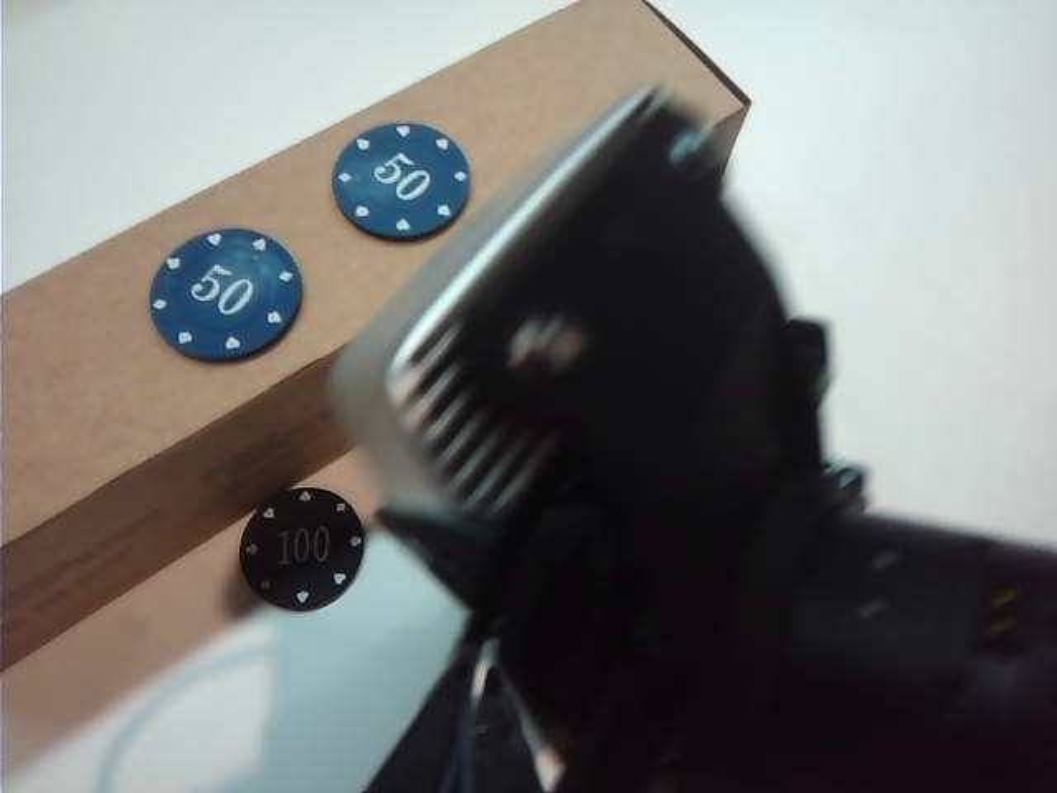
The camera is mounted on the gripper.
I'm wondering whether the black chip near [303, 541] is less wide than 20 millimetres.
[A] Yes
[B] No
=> [B] No
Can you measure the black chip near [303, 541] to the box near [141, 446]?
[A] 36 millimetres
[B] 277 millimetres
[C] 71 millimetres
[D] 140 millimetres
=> [C] 71 millimetres
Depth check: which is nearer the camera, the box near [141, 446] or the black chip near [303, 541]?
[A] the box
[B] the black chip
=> [A] the box
